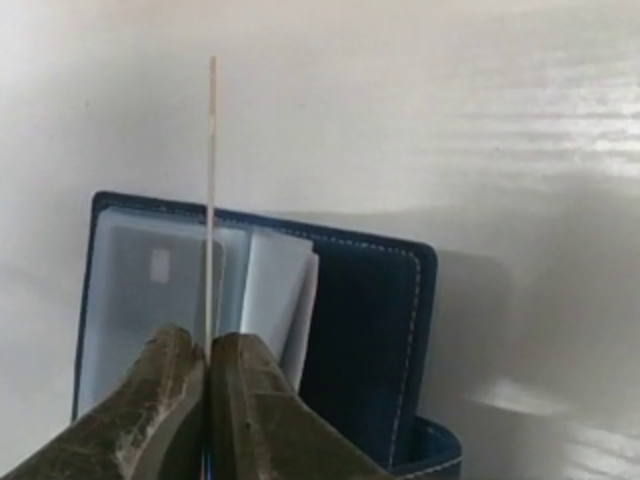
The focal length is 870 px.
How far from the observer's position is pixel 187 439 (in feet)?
0.337

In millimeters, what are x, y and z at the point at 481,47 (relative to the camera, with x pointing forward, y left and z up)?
(224, -40, 49)

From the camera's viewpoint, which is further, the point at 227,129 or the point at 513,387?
the point at 227,129

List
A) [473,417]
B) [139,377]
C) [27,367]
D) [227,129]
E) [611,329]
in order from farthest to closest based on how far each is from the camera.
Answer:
[27,367] > [227,129] > [473,417] > [611,329] > [139,377]

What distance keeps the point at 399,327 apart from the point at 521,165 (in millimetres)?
50

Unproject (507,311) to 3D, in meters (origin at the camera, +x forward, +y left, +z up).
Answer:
(0.217, -0.045, -0.017)

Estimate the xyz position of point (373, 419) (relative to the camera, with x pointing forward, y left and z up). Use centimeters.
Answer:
(22.1, -1.3, -4.5)

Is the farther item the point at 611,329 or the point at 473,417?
the point at 473,417

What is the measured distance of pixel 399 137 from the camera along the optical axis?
0.239 m

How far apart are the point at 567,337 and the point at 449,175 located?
5.1cm

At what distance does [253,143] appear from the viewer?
0.273 m

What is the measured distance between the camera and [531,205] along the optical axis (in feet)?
0.703

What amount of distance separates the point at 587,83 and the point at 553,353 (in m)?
0.063

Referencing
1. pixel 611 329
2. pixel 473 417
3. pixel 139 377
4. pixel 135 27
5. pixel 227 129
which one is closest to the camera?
pixel 139 377

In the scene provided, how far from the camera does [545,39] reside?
0.213 metres

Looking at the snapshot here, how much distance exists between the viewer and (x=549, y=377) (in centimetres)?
21.0

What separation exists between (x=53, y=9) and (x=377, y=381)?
0.721ft

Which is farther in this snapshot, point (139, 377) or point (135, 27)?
point (135, 27)

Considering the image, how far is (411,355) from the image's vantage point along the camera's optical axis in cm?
21.9

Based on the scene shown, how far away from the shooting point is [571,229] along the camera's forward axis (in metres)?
0.208

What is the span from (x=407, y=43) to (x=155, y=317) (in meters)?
0.119

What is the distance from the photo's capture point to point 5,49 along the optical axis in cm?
37.1

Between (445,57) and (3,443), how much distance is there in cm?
25.3
